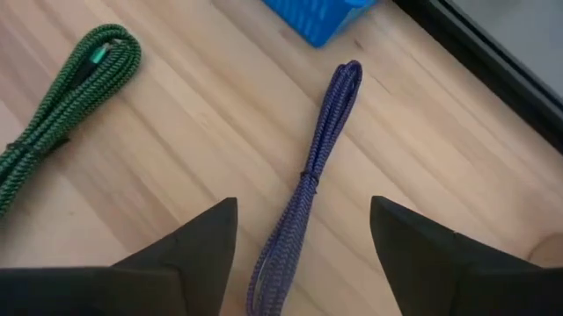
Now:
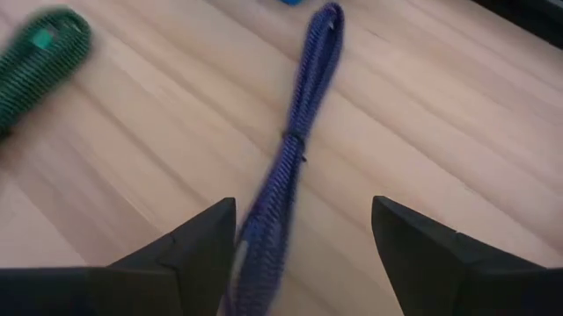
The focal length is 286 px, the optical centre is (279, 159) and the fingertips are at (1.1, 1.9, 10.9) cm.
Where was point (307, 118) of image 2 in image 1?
[323, 160]
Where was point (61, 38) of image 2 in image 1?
[113, 55]
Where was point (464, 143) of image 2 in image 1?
[439, 192]
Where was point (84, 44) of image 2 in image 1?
[134, 62]
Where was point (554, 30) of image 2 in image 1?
[518, 103]
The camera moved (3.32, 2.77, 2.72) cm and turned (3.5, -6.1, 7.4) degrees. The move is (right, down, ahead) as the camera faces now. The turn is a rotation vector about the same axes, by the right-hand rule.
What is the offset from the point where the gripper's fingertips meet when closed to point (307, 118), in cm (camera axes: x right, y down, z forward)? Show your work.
Match in image 1: (323, 160)
Lens distortion: small
Without the rotation = (323, 160) rotated by (-3.5, 6.1, -7.4) degrees = (356, 170)
Parallax in y = 170 - 118 = 52 px
Pixels from centre = 170 - 159 = 11 px
Depth = (focal length · move down - pixels from centre · move ahead) / parallax = (286 · 2.77 - 11 · 2.72) / 52 = (792.22 - 29.92) / 52 = 762.3 / 52 = 14.7 cm
Right of the camera = (x - centre x) · depth / focal length = (307 - 279) · 14.7 / 286 = 1.4 cm
Down from the camera = (y - centre y) · depth / focal length = (118 - 159) · 14.7 / 286 = -2.1 cm
Offset = (right, down, depth) - fingertips = (1.4, -2.1, 14.7) - (1.1, 1.9, 10.9) = (0.3, -4.0, 3.8) cm
If I closed now, would that point be between the fingertips? no
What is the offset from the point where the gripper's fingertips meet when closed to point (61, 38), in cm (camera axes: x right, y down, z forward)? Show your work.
Match in image 1: (113, 55)
Lens distortion: small
Without the rotation = (113, 55) rotated by (-3.5, 6.1, -7.4) degrees = (144, 98)
Parallax in x = 144 - 61 = 83 px
Pixels from centre = 144 - 279 = -135 px
Depth = (focal length · move right - pixels from centre · move ahead) / parallax = (286 · 3.32 - (-135) · 2.72) / 83 = (949.52 - (-367.2)) / 83 = 1316.72 / 83 = 15.9 cm
Right of the camera ≈ -12.3 cm
Down from the camera ≈ -6.9 cm
Offset = (right, down, depth) - fingertips = (-12.3, -6.9, 15.9) - (1.1, 1.9, 10.9) = (-13.4, -8.8, 5.0) cm
If I closed now, would that point be between the fingertips? no
